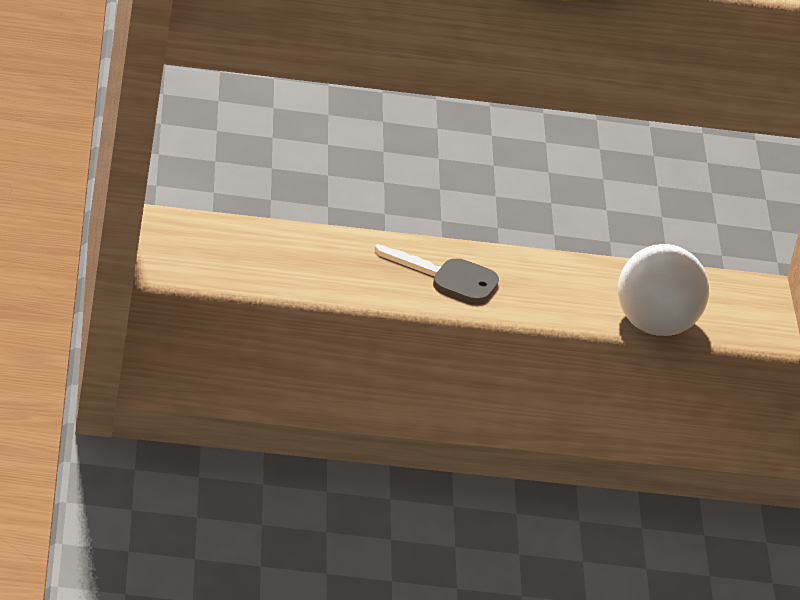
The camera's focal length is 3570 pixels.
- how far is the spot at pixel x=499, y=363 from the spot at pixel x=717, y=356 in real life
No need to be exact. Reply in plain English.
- In the real scene, the spot at pixel x=717, y=356 and the spot at pixel x=499, y=363 are separated by 0.1 metres, point to point.
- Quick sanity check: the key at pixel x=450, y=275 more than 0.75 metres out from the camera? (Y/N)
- Y
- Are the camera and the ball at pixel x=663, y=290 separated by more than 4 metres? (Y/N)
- N
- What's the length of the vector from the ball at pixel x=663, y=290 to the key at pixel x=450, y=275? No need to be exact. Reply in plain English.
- The Euclidean distance from the ball at pixel x=663, y=290 to the key at pixel x=450, y=275 measures 0.1 metres.
